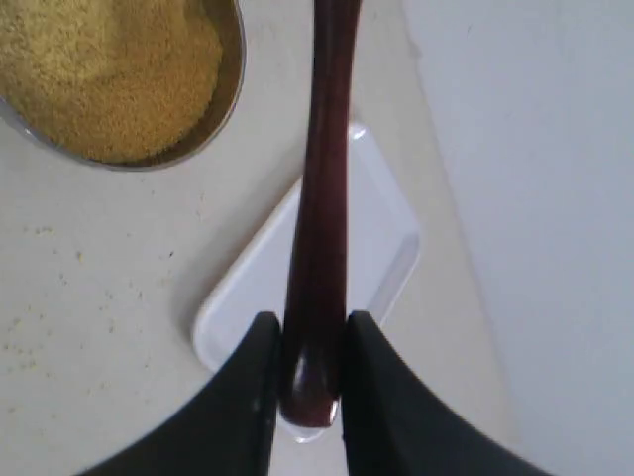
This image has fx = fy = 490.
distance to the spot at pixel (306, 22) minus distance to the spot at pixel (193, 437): 34.4 cm
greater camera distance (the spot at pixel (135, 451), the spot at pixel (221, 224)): the spot at pixel (221, 224)
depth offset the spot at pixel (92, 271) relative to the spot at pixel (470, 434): 23.1 cm
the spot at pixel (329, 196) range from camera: 10.9 cm
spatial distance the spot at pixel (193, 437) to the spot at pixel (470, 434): 3.9 cm
